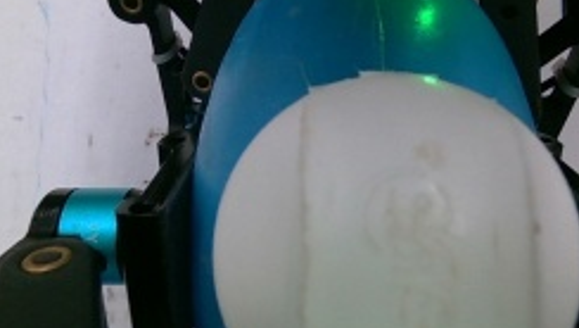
What is the depth value of the spot at (233, 246)? Roughly is fine.
Answer: 0.06 m
What's the depth to the spot at (293, 203)? Roughly is fine.
Answer: 0.06 m
Tell me the distance from the viewpoint to the spot at (255, 250). Roughly is fine.
Answer: 0.06 m
